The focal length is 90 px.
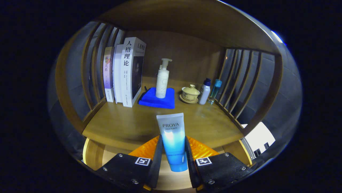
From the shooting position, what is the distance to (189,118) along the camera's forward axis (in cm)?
29.0

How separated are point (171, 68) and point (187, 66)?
0.081 metres

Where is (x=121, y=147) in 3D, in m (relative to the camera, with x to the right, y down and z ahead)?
(-0.122, 0.126, 0.147)

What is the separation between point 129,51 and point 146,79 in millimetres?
226

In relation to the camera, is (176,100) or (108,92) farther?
(176,100)

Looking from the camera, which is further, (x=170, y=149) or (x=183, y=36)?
(x=183, y=36)

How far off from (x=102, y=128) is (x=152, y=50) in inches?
15.63

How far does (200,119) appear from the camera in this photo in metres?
0.289

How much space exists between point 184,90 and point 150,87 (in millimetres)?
176

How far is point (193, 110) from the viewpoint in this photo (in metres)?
0.336

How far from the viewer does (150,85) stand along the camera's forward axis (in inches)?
16.70

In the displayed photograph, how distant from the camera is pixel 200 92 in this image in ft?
1.241

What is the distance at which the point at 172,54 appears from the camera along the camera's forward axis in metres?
0.351

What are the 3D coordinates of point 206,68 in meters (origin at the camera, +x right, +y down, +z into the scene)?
(0.170, -0.187, 0.409)

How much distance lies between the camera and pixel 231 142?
0.660 ft

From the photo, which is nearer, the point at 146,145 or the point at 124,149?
the point at 146,145

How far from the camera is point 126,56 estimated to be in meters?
0.191
